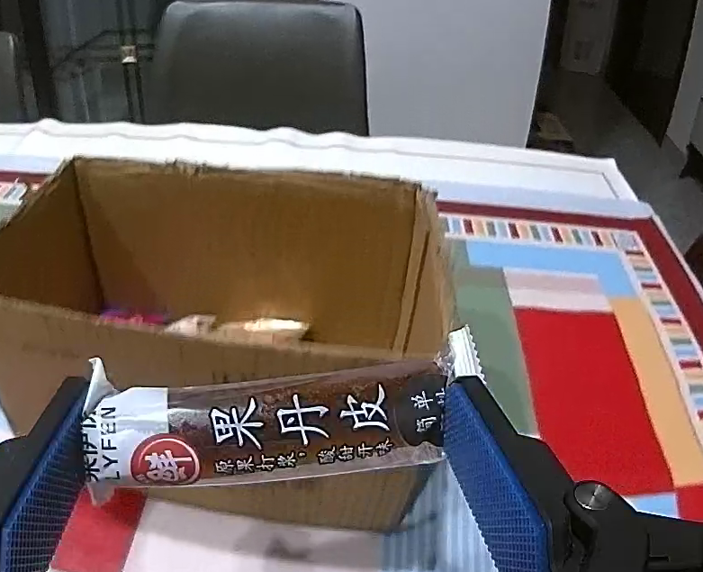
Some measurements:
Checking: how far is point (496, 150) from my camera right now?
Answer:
68.5 centimeters.
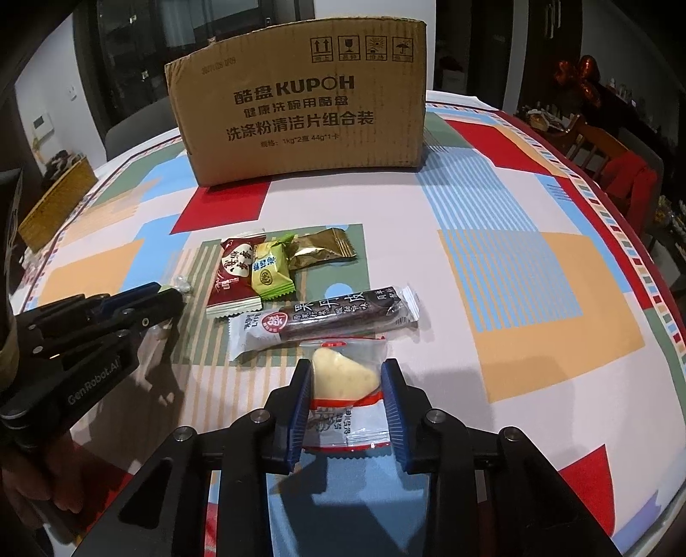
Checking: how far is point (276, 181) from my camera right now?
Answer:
23.8 centimeters.
